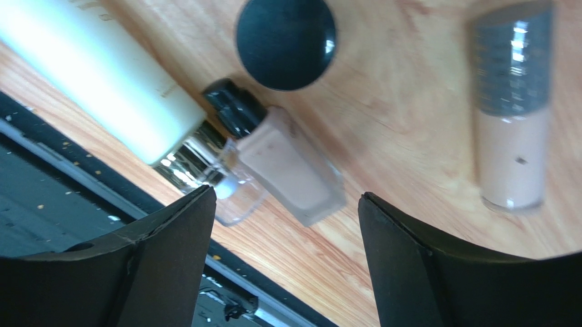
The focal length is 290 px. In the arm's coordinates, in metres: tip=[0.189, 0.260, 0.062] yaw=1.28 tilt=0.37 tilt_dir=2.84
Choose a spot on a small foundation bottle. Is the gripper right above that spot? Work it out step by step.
Small foundation bottle: at (294, 170)
Going straight down, the gripper lands at: (286, 176)
Offset right in the image ≈ 0.004 m
Offset up in the image ≈ 0.003 m
Image right, in the arm's axes = (cos(yaw), sin(yaw)) = (cos(1.28), sin(1.28)) = (0.287, 0.958)
Image up, in the arm's axes = (-sin(yaw), cos(yaw)) = (-0.958, 0.287)
Move = offset right × image right + offset up × image up = 0.004 × (0.287, 0.958) + 0.003 × (-0.958, 0.287) = (-0.002, 0.005) m
Target = tip + move = (0.189, 0.260) + (-0.002, 0.005) = (0.187, 0.265) m
Length of the move = √((-0.002)² + 0.005²) = 0.005 m
Lined up (within 0.02 m)? 0.005 < 0.02, so yes
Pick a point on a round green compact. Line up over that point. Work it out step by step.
Round green compact: at (285, 42)
Going straight down, the gripper lands at: (286, 176)
Offset right in the image ≈ 0.001 m
Offset up in the image ≈ 0.072 m
Image right, in the arm's axes = (cos(yaw), sin(yaw)) = (cos(1.28), sin(1.28)) = (0.287, 0.958)
Image up, in the arm's axes = (-sin(yaw), cos(yaw)) = (-0.958, 0.287)
Move = offset right × image right + offset up × image up = 0.001 × (0.287, 0.958) + 0.072 × (-0.958, 0.287) = (-0.069, 0.022) m
Target = tip + move = (0.189, 0.260) + (-0.069, 0.022) = (0.120, 0.282) m
Length of the move = √((-0.069)² + 0.022²) = 0.072 m
Lined up before moving (within 0.02 m)? 0.072 ≥ 0.02, so no
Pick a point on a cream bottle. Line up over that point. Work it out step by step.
Cream bottle: at (96, 75)
Going straight down, the gripper lands at: (286, 176)
Offset right in the image ≈ -0.085 m
Offset up in the image ≈ 0.060 m
Image right, in the arm's axes = (cos(yaw), sin(yaw)) = (cos(1.28), sin(1.28)) = (0.287, 0.958)
Image up, in the arm's axes = (-sin(yaw), cos(yaw)) = (-0.958, 0.287)
Move = offset right × image right + offset up × image up = -0.085 × (0.287, 0.958) + 0.060 × (-0.958, 0.287) = (-0.082, -0.064) m
Target = tip + move = (0.189, 0.260) + (-0.082, -0.064) = (0.107, 0.196) m
Length of the move = √((-0.082)² + (-0.064)²) = 0.104 m
Lined up before moving (within 0.02 m)? 0.104 ≥ 0.02, so no
